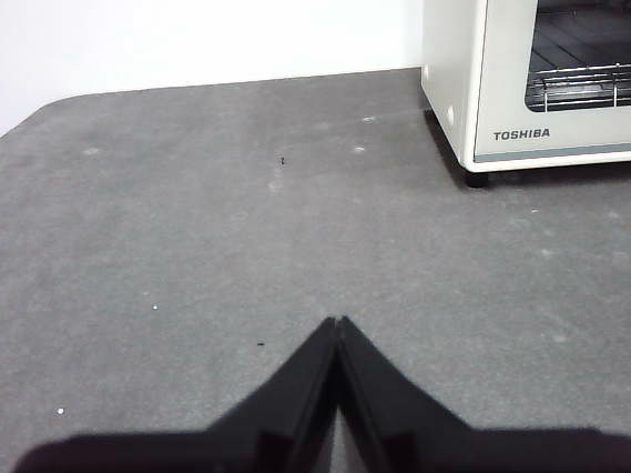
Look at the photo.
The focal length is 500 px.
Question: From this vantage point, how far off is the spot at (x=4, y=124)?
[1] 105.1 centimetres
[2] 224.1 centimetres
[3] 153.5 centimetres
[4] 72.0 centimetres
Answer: 4

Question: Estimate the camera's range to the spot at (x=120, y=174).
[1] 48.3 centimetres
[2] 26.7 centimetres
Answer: 1

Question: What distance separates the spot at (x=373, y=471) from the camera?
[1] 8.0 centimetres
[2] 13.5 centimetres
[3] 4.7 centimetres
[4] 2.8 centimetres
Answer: 1

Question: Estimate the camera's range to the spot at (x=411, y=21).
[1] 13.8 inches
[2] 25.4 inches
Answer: 2

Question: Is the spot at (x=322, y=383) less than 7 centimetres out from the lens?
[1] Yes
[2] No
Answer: 2

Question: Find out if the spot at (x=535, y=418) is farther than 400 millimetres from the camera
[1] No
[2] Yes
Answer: 1

